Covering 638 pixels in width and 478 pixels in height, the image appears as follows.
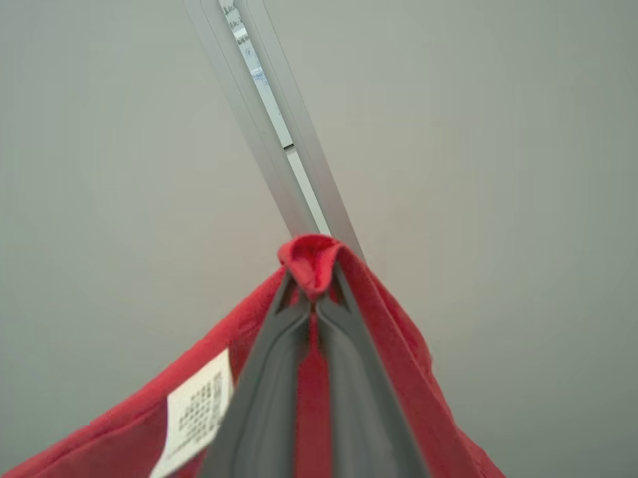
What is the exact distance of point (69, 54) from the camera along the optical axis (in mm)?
430

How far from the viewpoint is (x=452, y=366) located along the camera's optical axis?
49.7 centimetres

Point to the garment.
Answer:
[309,255]

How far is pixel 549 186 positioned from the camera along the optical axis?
1.363 feet

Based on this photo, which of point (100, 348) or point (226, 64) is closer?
point (226, 64)

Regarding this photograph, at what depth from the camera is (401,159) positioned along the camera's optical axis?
1.397 feet

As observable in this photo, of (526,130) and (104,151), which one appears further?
(104,151)

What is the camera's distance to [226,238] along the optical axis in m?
0.479

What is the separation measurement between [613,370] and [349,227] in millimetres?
433

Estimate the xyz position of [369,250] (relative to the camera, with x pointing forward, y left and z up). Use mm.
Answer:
(460, -71, -16)

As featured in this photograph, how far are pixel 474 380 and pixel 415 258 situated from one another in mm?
217

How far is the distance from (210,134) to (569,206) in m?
0.474

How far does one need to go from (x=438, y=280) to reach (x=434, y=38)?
30.5 cm

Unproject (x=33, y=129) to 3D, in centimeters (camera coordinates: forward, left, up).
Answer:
(46.0, 42.8, 16.5)

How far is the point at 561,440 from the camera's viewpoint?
1.702 feet

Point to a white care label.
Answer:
(196,415)

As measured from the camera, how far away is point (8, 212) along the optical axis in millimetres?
497

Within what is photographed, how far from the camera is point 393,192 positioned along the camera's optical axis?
43.7 centimetres
